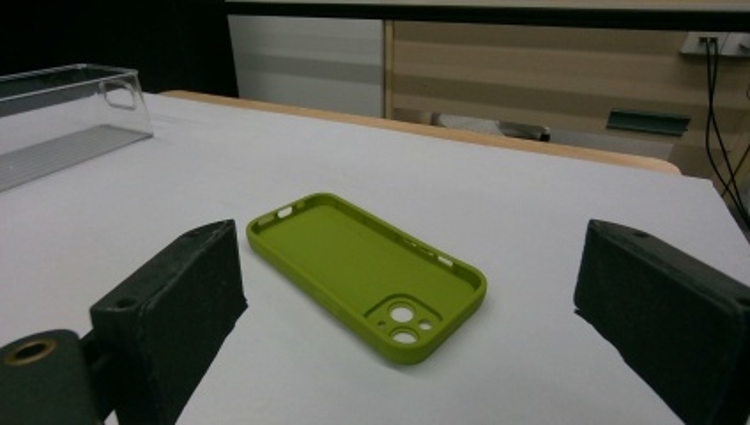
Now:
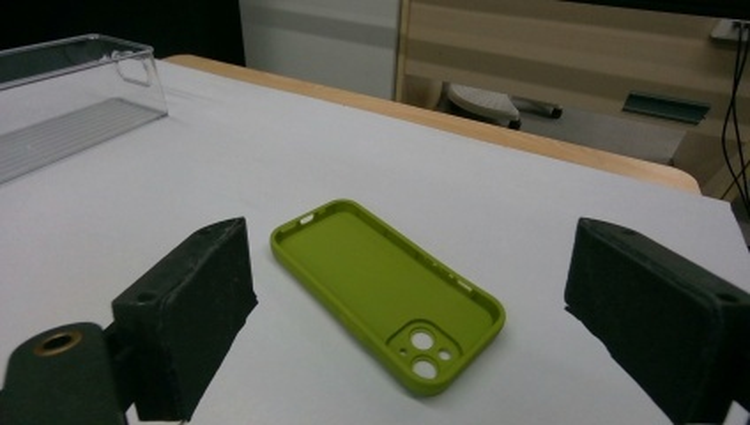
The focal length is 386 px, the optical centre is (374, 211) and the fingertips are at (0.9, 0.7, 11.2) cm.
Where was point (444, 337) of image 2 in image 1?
[425, 309]
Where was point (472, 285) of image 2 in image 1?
[453, 259]
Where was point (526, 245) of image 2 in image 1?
[510, 226]
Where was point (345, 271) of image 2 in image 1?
[323, 256]
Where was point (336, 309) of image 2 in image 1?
[312, 287]
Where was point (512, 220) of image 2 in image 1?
[495, 205]
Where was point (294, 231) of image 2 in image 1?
[272, 223]
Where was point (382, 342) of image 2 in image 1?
[360, 315]
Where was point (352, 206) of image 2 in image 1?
[332, 199]
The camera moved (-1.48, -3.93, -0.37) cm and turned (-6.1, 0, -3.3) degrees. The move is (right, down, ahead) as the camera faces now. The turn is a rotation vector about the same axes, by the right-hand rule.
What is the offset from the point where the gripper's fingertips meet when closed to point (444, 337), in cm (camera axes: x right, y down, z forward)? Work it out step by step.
Match in image 1: (425, 309)
Lens distortion: small
Without the rotation = (425, 309) rotated by (6.1, 0, 3.3) degrees = (419, 269)
Shift in y = 269 - 337 = -68 px
Pixels from centre = 269 - 211 = 58 px
Depth = (focal length · move down - pixels from centre · move ahead) / shift = (386 · (-3.93) - 58 · (-0.37)) / (-68) = (-1516.98 - (-21.46)) / (-68) = -1495.52 / (-68) = 22.0 cm
Right of the camera = (x - centre x) · depth / focal length = (444 - 374) · 22.0 / 386 = 4.0 cm
Down from the camera = (y - centre y) · depth / focal length = (337 - 211) · 22.0 / 386 = 7.2 cm
From the fingertips = (right, down, depth) - fingertips = (4.0, 7.2, 22.0) - (0.9, 0.7, 11.2) = (3.1, 6.5, 10.8) cm
Between the fingers? no
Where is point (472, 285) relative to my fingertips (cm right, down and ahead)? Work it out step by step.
Match in image 1: (453, 259)
Lens distortion: small
Without the rotation = (453, 259) rotated by (6.1, 0, 3.3) degrees = (451, 222)
Shift in y = 222 - 285 = -63 px
Pixels from centre = 222 - 211 = 11 px
Depth = (focal length · move down - pixels from centre · move ahead) / shift = (386 · (-3.93) - 11 · (-0.37)) / (-63) = (-1516.98 - (-4.07)) / (-63) = -1512.91 / (-63) = 24.0 cm
Right of the camera = (x - centre x) · depth / focal length = (472 - 374) · 24.0 / 386 = 6.1 cm
Down from the camera = (y - centre y) · depth / focal length = (285 - 211) · 24.0 / 386 = 4.6 cm
From the fingertips = (right, down, depth) - fingertips = (6.1, 4.6, 24.0) - (0.9, 0.7, 11.2) = (5.2, 3.9, 12.8) cm
Between the fingers? no
